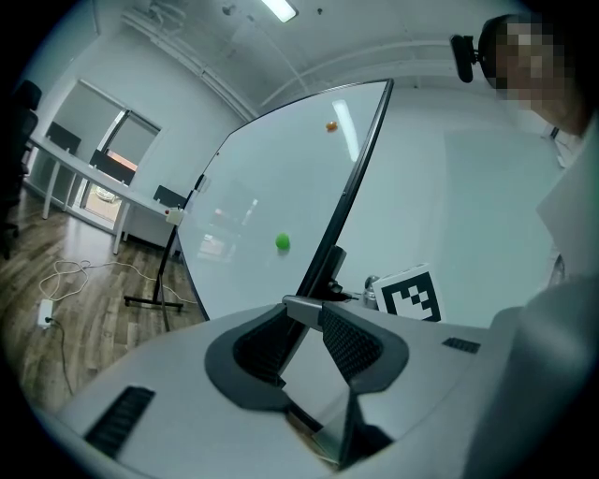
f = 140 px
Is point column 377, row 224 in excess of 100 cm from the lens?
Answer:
No.
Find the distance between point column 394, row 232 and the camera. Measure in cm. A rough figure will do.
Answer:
67 cm.
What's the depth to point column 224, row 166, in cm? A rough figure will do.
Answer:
67 cm.
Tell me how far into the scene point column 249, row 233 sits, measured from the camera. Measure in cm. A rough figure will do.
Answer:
33 cm.
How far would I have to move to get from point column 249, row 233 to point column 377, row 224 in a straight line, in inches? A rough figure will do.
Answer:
27 in.
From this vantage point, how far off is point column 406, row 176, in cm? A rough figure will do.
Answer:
70 cm.
